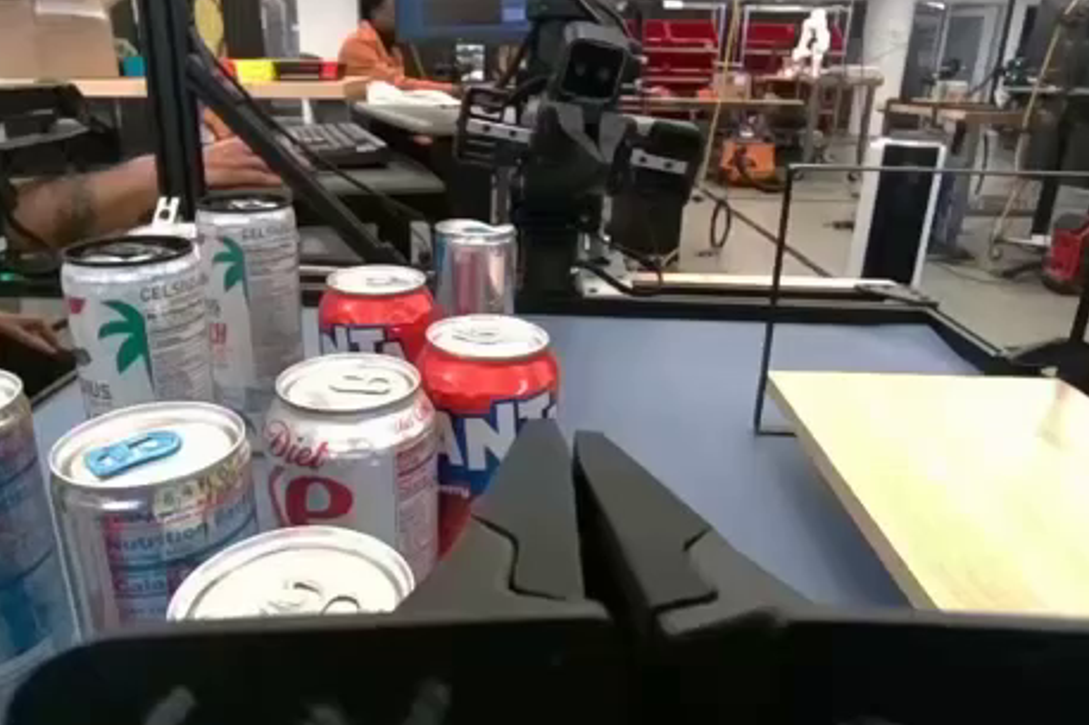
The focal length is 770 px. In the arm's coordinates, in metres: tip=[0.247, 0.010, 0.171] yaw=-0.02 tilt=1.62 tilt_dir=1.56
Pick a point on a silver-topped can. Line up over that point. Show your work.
Silver-topped can: pixel (307, 569)
Going straight down, the gripper lands: below the picture
Error right in the picture ~ -0.056 m
Error up in the picture ~ 0.064 m
Picture right, in the arm's axes = (cos(yaw), sin(yaw)) = (cos(-0.02), sin(-0.02)) = (1.000, -0.020)
Picture up, in the arm's axes = (-sin(yaw), cos(yaw)) = (0.020, 1.000)
Move = error right * picture right + error up * picture up = -0.056 * (1.000, -0.020) + 0.064 * (0.020, 1.000) = (-0.055, 0.065) m
Goal = tip + move = (0.247, 0.010) + (-0.055, 0.065) = (0.192, 0.075) m
Length of the move = sqrt((-0.055)**2 + 0.065**2) = 0.085 m
Lined up already (within 0.02 m)? 0.085 >= 0.02, so no
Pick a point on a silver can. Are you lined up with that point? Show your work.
Silver can: pixel (134, 276)
Going straight down, the gripper lands: below the picture
Error right in the picture ~ -0.163 m
Error up in the picture ~ 0.218 m
Picture right, in the arm's axes = (cos(yaw), sin(yaw)) = (cos(-0.02), sin(-0.02)) = (1.000, -0.020)
Picture up, in the arm's axes = (-sin(yaw), cos(yaw)) = (0.020, 1.000)
Move = error right * picture right + error up * picture up = -0.163 * (1.000, -0.020) + 0.218 * (0.020, 1.000) = (-0.159, 0.221) m
Goal = tip + move = (0.247, 0.010) + (-0.159, 0.221) = (0.088, 0.231) m
Length of the move = sqrt((-0.159)**2 + 0.221**2) = 0.272 m
Lined up (within 0.02 m)? 0.272 >= 0.02, so no
